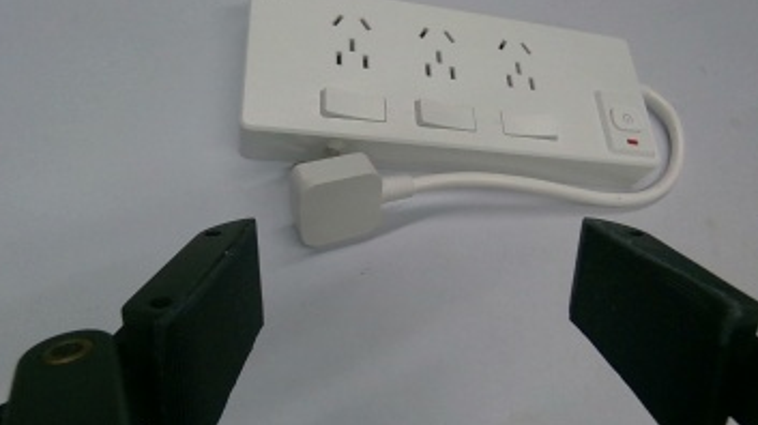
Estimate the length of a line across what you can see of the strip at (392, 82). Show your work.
True span ~ 20.1 cm
Opposite edges: (246, 69), (642, 106)
Span in pixels = sqrt((642 - 246)**2 + (106 - 69)**2) = 398 px
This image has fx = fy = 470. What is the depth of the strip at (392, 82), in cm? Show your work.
Depth = focal length * true span / span in pixels = 470 * 20.1 / 398 = 23.7 cm
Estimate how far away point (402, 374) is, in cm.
19.6
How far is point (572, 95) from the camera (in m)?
0.240
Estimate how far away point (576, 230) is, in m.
0.241
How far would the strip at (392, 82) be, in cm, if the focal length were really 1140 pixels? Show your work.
Depth = focal length * true span / span in pixels = 1140 * 20.1 / 398 = 57.6 cm
